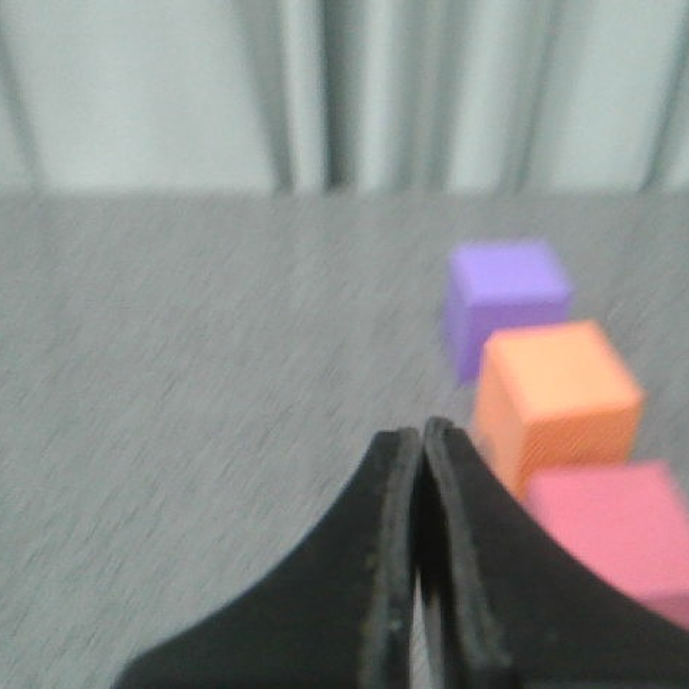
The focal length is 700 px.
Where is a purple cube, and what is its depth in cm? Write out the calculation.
Position in the image: (505, 283)
Opposite edges: (443, 328), (555, 254)
Size in pixels = sqrt((555 - 443)**2 + (328 - 254)**2) = 134 px
Real size ~ 8.5 cm
Distance = focal length * real size / size in pixels = 700 * 8.5 / 134 = 44.4 cm
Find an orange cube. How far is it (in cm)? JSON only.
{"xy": [559, 401], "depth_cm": 33.4}
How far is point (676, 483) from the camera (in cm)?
37.4
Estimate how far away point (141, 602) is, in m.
0.300
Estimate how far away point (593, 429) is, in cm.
33.8
